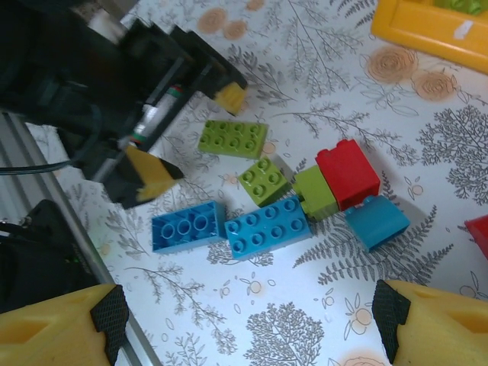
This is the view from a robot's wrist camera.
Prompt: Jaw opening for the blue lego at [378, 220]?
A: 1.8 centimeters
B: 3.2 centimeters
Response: B

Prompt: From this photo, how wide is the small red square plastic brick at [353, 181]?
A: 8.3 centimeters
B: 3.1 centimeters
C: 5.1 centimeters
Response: B

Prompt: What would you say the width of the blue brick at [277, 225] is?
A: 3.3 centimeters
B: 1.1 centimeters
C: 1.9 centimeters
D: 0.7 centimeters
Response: A

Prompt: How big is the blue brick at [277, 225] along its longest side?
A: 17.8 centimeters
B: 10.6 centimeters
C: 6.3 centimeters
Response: C

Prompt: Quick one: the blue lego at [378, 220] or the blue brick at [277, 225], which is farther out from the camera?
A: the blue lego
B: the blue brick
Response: B

